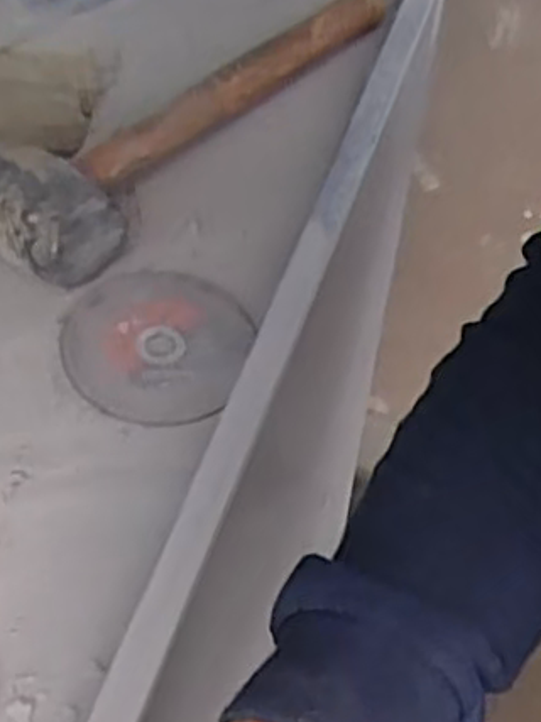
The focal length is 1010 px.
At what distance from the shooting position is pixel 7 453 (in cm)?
49.6

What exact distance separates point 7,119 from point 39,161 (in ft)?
0.933

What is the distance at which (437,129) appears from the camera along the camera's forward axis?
3.559ft

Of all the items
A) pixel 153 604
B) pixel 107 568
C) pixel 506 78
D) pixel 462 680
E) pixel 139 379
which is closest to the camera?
pixel 462 680

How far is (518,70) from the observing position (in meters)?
1.027

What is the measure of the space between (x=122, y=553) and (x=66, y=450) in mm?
67

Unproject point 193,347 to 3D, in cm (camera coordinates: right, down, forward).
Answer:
(-4.2, -0.7, 54.8)

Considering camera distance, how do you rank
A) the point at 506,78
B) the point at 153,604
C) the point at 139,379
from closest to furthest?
the point at 153,604
the point at 139,379
the point at 506,78

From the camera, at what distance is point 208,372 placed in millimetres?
536

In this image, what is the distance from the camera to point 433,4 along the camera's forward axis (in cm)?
72.9

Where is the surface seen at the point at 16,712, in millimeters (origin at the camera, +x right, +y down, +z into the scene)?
(-108, 150, 415)

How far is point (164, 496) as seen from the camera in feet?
1.591

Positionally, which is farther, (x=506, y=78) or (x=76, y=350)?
(x=506, y=78)

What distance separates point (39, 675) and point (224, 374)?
186 mm

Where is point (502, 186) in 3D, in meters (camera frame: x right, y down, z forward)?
(0.250, -0.187, 1.116)

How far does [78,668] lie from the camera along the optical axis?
0.429 m

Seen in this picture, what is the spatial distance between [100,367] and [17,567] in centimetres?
12.0

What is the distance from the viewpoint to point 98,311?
0.557 meters

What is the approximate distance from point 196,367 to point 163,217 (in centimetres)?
11.5

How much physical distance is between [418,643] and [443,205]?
0.896m

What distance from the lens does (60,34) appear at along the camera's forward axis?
736 mm

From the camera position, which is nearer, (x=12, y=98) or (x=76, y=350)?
(x=76, y=350)

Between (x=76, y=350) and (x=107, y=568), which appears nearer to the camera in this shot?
(x=107, y=568)
